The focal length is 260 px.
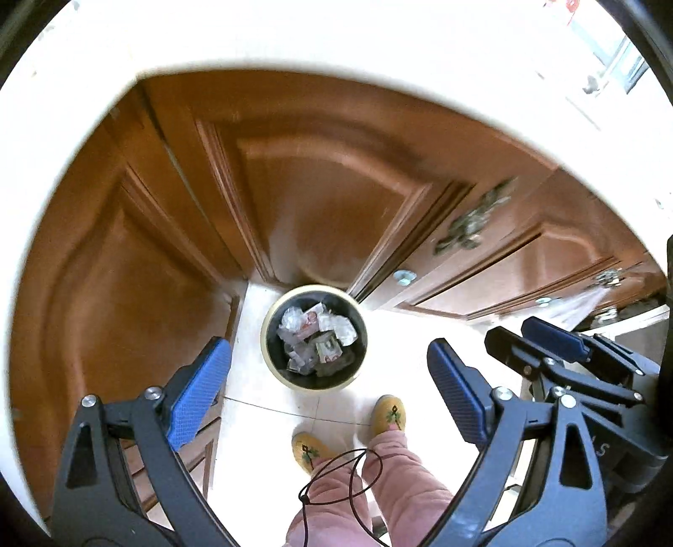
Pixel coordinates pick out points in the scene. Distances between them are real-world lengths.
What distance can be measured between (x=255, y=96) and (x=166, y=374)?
1.525 feet

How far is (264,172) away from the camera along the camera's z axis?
0.297 meters

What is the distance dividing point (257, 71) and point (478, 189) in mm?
248

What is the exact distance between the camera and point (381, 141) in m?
0.219

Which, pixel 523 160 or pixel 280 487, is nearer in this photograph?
pixel 523 160

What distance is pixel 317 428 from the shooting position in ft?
2.507

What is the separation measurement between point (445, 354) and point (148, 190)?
33.9 cm

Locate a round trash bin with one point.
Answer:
(269, 336)

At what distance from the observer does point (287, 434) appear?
0.743m

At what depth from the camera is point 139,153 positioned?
0.667ft

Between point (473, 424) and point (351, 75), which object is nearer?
point (473, 424)

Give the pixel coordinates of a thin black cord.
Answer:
(336, 483)

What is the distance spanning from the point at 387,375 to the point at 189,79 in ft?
3.074

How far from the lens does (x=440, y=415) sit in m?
0.819

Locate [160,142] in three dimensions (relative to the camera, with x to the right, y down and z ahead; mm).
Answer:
(-205, -152, 231)

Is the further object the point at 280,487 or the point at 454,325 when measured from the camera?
the point at 454,325

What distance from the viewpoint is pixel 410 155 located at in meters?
0.227

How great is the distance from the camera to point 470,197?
0.261 metres

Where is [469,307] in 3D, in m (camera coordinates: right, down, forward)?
(0.399, 0.109, 0.682)
